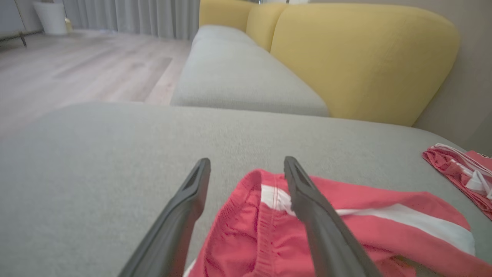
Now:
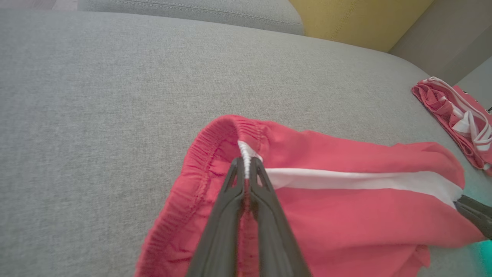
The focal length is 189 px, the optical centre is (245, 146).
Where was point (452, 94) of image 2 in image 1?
[460, 157]
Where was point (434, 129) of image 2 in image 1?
[443, 186]
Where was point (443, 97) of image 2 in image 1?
[451, 160]
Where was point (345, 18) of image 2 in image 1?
[362, 102]
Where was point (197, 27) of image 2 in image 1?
[246, 115]
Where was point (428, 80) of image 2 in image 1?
[434, 146]
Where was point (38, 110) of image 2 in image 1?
[163, 157]
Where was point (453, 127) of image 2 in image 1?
[466, 186]
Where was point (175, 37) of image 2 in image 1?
[233, 121]
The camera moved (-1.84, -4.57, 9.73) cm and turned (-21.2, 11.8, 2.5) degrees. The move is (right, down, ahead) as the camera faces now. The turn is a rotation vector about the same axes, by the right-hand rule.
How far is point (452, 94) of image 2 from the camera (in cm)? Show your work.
Match in image 1: (460, 157)
Lens distortion: too large to triangulate
Depth ≈ 30.1 cm
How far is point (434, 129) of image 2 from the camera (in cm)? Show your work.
Match in image 1: (443, 186)
Lens distortion: too large to triangulate
Depth ≈ 27.8 cm
